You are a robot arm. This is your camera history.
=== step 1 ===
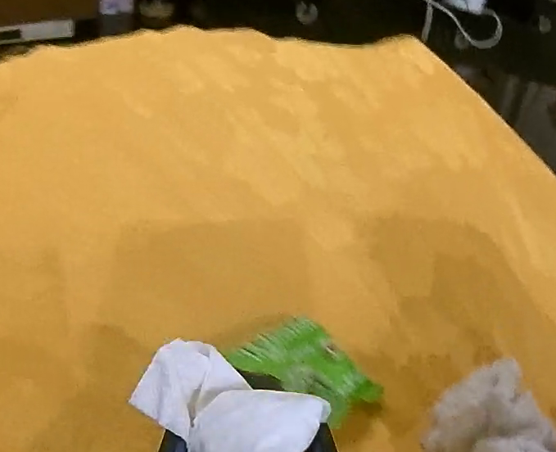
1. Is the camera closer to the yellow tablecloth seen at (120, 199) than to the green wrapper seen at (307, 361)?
nope
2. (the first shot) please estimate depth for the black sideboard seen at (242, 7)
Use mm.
1116 mm
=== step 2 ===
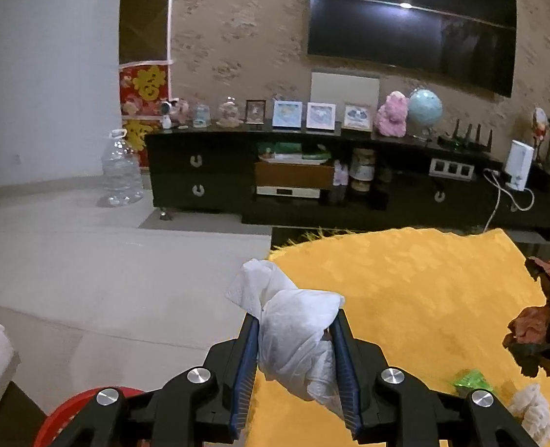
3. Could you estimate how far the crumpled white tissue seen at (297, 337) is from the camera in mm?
99 mm
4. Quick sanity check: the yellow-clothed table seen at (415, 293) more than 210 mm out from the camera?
yep
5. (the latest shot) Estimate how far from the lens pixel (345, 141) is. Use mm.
1195 mm
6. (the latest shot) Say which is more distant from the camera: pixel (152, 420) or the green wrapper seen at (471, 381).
the green wrapper seen at (471, 381)
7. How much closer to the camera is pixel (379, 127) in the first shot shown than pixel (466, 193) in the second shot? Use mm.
819 mm
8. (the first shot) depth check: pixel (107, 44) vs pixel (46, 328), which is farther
pixel (107, 44)
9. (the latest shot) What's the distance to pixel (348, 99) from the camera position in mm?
1519 mm
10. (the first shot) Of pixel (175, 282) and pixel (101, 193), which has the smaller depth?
pixel (175, 282)
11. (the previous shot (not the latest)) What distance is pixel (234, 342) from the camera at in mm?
211 mm
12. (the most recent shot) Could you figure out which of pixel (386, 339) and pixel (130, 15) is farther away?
pixel (130, 15)
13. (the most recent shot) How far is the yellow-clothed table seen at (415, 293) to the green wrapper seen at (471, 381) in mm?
188 mm
